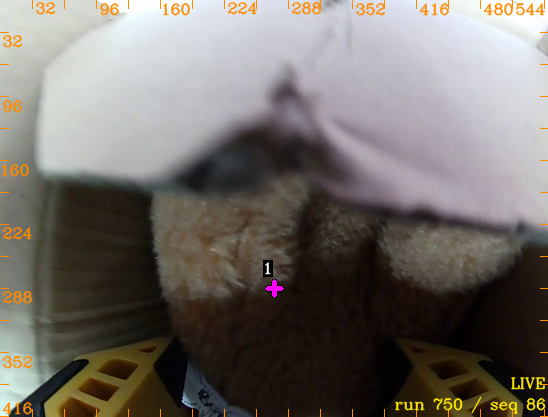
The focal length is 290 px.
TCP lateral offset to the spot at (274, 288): left: 0.004 m
